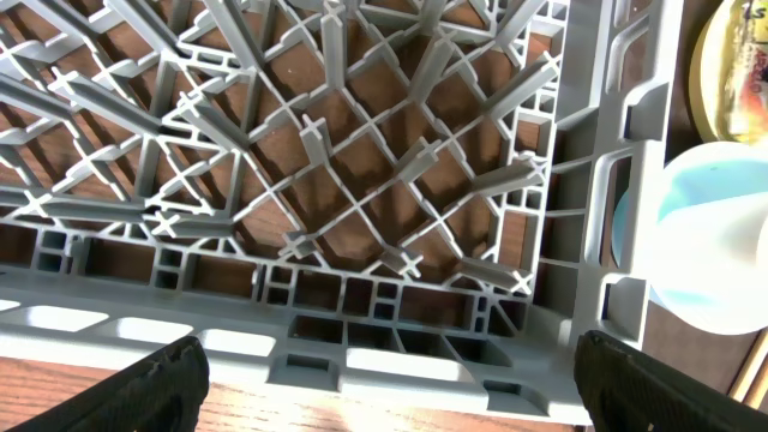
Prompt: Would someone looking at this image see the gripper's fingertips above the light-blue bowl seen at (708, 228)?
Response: No.

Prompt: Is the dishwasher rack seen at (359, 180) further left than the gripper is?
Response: Yes.

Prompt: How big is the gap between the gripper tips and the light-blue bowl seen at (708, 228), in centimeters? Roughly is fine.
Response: Roughly 23 cm.

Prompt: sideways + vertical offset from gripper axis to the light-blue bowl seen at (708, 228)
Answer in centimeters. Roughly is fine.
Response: In the gripper frame, pointing the fingers straight at the light-blue bowl seen at (708, 228) calls for a shift of 19 cm right and 3 cm down.

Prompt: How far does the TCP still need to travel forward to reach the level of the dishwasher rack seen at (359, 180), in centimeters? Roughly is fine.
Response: 18 cm or so.

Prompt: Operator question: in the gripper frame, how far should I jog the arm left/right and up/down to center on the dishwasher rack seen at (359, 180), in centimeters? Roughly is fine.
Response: Move the gripper 2 cm left and 2 cm down.

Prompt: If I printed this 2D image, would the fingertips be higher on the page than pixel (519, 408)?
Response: Yes.

